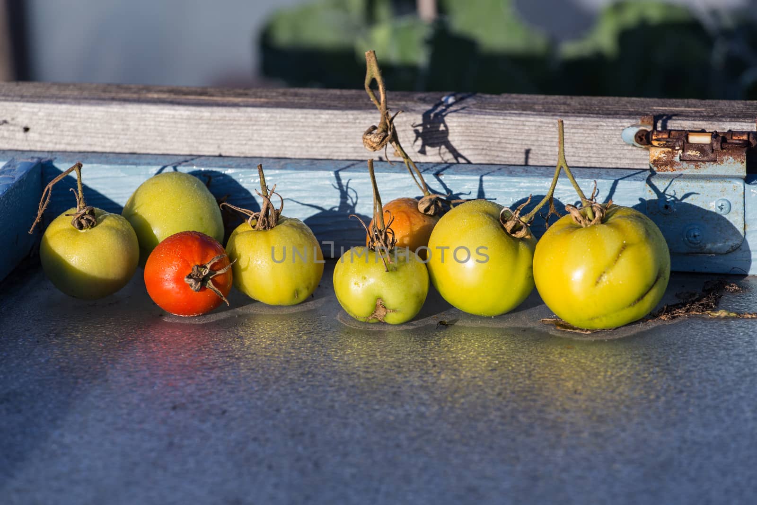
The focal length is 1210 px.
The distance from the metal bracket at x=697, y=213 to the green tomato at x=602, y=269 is 10.3 centimetres.
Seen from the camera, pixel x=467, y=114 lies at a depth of 66.5 centimetres.
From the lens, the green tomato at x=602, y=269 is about 55.6 centimetres away.
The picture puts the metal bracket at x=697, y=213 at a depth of 63.2 centimetres.
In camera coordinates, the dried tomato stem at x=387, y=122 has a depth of 61.1 centimetres.
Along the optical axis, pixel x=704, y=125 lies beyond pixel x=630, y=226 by 9.0 centimetres.
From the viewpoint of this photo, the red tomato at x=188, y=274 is 58.5 centimetres away.
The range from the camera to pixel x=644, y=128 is 64.7 centimetres.
